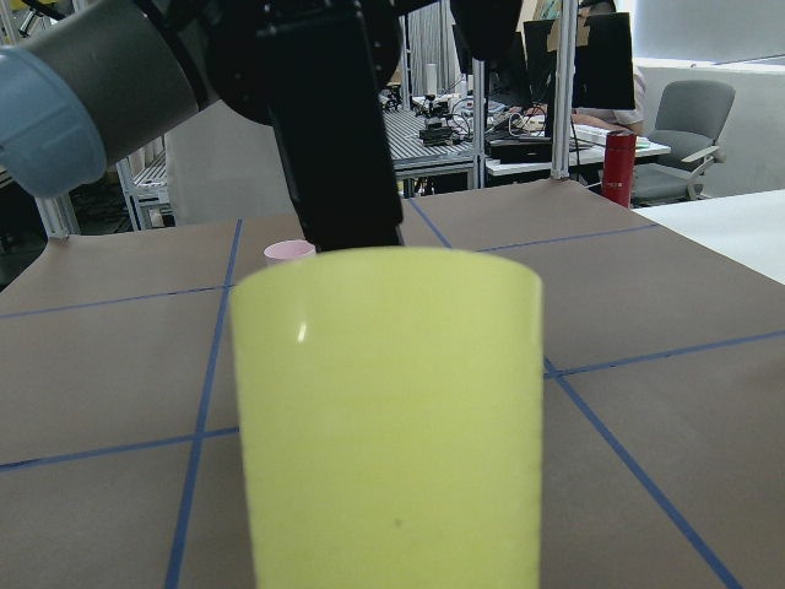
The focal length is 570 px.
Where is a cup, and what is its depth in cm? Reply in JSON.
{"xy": [388, 362], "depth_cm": 12.0}
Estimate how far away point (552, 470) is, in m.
0.51
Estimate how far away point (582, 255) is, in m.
0.97
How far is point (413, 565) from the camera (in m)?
0.12
